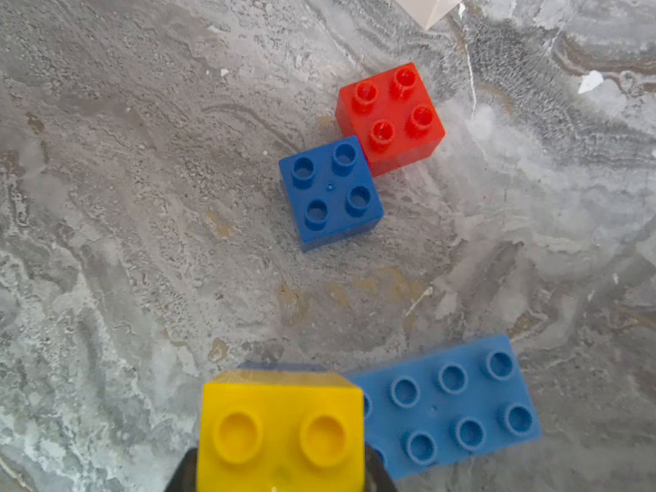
- Splitting the image with a vertical line between the blue oblong brick at x=450, y=410 and the yellow lego brick at x=280, y=447, is the yellow lego brick at x=280, y=447 in the right or left part?
= left
- If the wrist camera were aimed at the red square brick at x=392, y=118, which way should it pan to aim at the yellow lego brick at x=280, y=447, right or left?
= left
- Turn the image a quarter turn anticlockwise: which of the blue oblong brick at x=450, y=410 or the blue square brick at x=332, y=192 is then nearer the right-hand edge?
= the blue oblong brick
- If you slide a sheet of paper up over the printed photo from its bottom edge, which of the red square brick at x=392, y=118 or the blue square brick at x=332, y=192 gets hidden first?
= the blue square brick
- Would the blue square brick at x=332, y=192 need a longer hook than the yellow lego brick at x=280, y=447 to pull it in to the camera?
= yes
- If a robot asked for the item further left, in the camera's view, chose wrongly, which did it take, the blue square brick at x=332, y=192 or the blue oblong brick at x=450, y=410?
= the blue oblong brick
